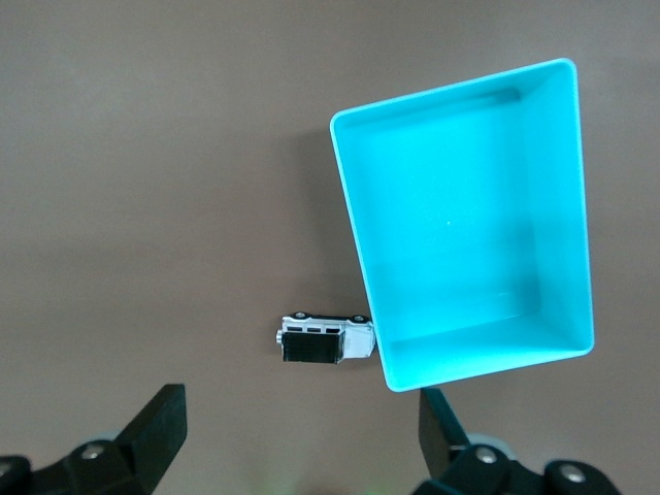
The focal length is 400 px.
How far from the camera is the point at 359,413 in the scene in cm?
59.3

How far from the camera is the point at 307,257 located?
53.1cm

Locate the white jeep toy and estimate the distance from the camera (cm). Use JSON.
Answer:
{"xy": [324, 338], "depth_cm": 51.3}

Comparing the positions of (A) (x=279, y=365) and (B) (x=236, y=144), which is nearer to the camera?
(B) (x=236, y=144)

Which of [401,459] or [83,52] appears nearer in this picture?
[83,52]

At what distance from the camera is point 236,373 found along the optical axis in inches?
22.72

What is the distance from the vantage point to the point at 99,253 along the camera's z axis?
20.91 inches

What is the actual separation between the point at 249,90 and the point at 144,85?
12.6 cm

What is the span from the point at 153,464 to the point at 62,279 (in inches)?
20.63

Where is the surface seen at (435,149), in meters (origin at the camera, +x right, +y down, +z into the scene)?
(0.128, -0.124, 0.494)

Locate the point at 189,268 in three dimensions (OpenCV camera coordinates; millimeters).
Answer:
(-193, 26, 536)

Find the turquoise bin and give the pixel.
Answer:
[357, 222]

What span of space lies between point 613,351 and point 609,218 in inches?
7.73

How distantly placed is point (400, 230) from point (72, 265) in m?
0.443

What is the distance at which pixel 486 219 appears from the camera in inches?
20.28

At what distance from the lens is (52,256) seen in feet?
1.748

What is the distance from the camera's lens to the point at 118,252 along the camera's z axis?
1.740ft

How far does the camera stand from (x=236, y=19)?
45.8 cm
